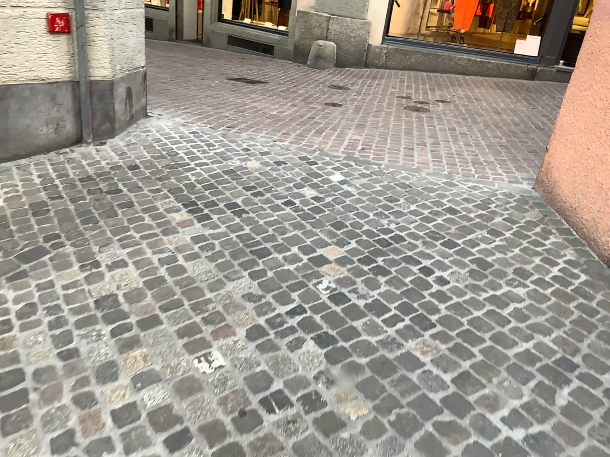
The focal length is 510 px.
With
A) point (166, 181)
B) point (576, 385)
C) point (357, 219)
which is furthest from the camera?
point (166, 181)

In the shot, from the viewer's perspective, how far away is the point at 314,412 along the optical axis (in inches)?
67.1

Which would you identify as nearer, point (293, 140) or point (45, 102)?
point (45, 102)

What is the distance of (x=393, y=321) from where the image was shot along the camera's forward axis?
2.12m

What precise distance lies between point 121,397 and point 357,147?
9.30 ft

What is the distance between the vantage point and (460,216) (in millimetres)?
3008

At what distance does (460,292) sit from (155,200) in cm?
181

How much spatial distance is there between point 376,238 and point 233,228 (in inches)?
30.5

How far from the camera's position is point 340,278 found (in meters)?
2.38

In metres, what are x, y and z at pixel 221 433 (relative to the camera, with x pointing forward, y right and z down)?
(1.62, -0.25, 0.65)

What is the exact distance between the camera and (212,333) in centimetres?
203

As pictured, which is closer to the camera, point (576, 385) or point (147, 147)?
point (576, 385)

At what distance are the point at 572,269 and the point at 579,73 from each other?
129 cm

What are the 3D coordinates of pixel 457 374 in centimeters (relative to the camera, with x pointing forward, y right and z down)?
(187, 58, 53)

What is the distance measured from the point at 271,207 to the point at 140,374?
1.38 m

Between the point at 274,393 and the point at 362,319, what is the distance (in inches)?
21.1

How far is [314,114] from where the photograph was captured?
4973 mm

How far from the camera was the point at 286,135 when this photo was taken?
4.21 m

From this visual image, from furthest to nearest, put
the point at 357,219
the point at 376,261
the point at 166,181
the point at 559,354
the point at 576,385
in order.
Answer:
the point at 166,181 > the point at 357,219 > the point at 376,261 > the point at 559,354 > the point at 576,385

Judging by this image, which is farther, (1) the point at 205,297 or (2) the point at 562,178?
(2) the point at 562,178

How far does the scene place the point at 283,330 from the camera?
80.7 inches

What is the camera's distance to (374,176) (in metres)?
3.47

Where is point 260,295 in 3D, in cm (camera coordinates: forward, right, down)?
(225, -18, 29)
